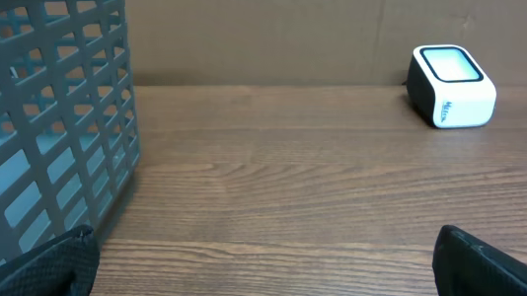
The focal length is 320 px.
[INFO] forward gap from the jaw tips along the gripper's pointing direction to the basket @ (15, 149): 7.7 cm
[INFO] the basket left/right of gripper: Left
